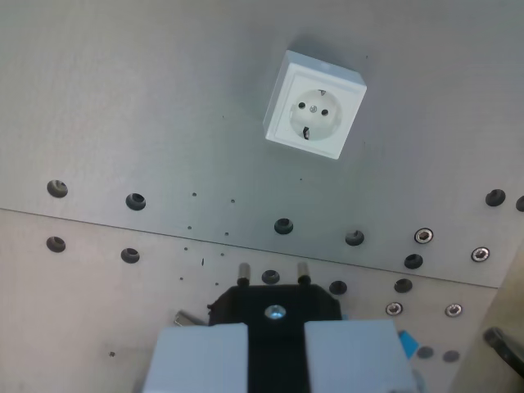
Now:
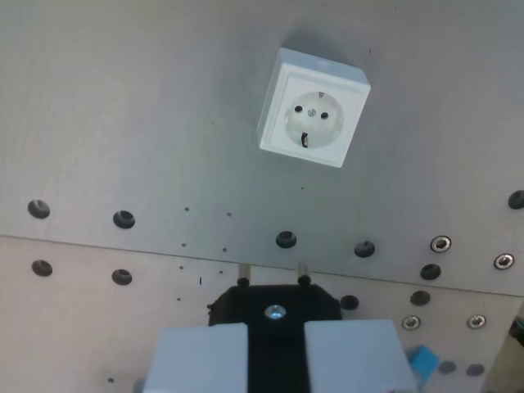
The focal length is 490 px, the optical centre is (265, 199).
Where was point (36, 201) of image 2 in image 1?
[55, 182]
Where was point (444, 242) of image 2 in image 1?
[426, 234]
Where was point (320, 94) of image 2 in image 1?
[322, 92]
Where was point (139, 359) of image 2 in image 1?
[141, 335]
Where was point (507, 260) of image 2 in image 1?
[483, 253]
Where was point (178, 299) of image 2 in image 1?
[181, 278]
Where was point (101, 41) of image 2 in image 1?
[126, 36]
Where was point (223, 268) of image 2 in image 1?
[225, 250]
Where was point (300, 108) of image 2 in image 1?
[303, 104]
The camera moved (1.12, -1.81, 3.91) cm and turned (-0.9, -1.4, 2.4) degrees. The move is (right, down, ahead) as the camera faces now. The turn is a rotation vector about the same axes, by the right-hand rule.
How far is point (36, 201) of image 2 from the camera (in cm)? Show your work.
Match in image 1: (55, 182)
Lens distortion: small
Corrected for the turn = (55, 182) rotated by (0.9, 1.4, -2.4) degrees = (68, 183)
Shift in x = 68 - 36 = 32 px
Pixels from centre = 68 - 265 = -197 px
Depth = (focal length * move right - pixels from centre * move ahead) / shift = (490 * 1.12 - (-197) * 3.91) / 32 = (548.8 - (-770.27)) / 32 = 1319.07 / 32 = 41.2 cm
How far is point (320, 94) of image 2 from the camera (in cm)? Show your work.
Match in image 1: (322, 92)
Lens distortion: small
Corrected for the turn = (322, 92) rotated by (0.9, 1.4, -2.4) degrees = (330, 81)
Shift in y = 81 - 94 = -13 px
Pixels from centre = 81 - 199 = -118 px
Depth = (focal length * move down - pixels from centre * move ahead) / shift = (490 * (-1.81) - (-118) * 3.91) / (-13) = (-886.9 - (-461.38)) / (-13) = -425.52 / (-13) = 32.7 cm
